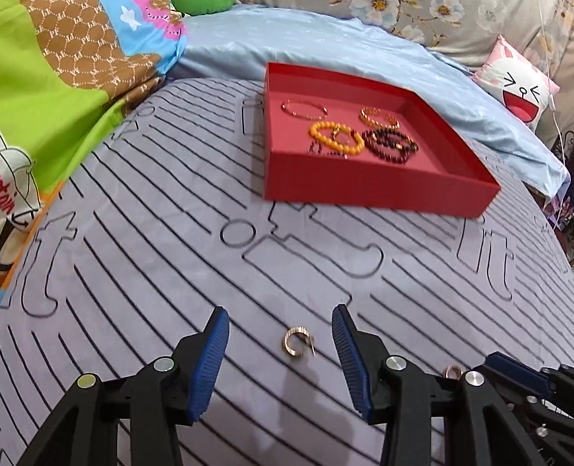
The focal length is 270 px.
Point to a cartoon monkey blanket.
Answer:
[34,84]

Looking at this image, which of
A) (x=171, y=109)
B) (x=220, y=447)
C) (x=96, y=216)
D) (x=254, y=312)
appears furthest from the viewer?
(x=171, y=109)

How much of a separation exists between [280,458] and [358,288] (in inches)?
4.78

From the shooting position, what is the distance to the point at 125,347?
0.423 ft

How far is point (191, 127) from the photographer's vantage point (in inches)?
10.99

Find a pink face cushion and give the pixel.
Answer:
(515, 84)

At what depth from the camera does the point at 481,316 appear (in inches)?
7.08

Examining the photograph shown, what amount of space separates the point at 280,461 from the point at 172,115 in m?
0.353

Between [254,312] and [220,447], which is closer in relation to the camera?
[220,447]

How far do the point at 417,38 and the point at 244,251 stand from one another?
4.509 ft

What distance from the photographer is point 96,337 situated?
12.7 centimetres

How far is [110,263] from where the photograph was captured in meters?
0.160

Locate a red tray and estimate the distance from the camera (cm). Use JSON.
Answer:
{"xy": [368, 182], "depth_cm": 20.9}

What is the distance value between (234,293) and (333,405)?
9.0cm

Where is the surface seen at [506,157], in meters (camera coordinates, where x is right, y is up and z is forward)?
(0.563, 0.198, 0.514)

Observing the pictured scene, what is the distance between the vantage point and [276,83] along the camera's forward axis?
35.6cm

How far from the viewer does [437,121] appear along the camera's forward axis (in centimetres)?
32.1

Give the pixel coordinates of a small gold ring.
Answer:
[299, 343]

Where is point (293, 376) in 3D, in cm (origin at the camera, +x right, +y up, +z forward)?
(0.4, -8.0, 13.9)

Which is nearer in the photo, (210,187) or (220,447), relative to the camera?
(220,447)

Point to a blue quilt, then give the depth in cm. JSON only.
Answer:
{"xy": [368, 53], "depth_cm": 57.5}

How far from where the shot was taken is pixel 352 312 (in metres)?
0.170
